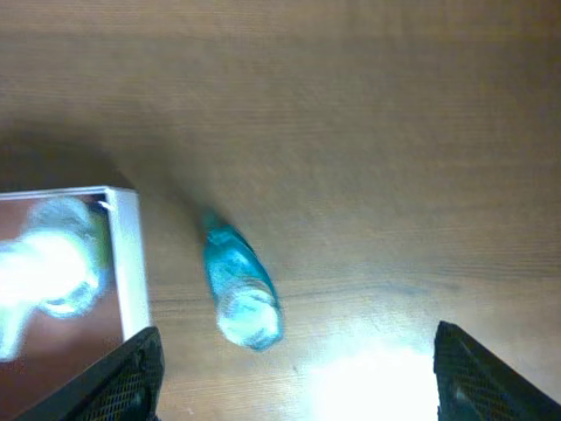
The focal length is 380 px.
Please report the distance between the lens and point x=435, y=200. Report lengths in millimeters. 402
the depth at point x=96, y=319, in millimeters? 350
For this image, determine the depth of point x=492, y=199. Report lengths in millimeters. 414
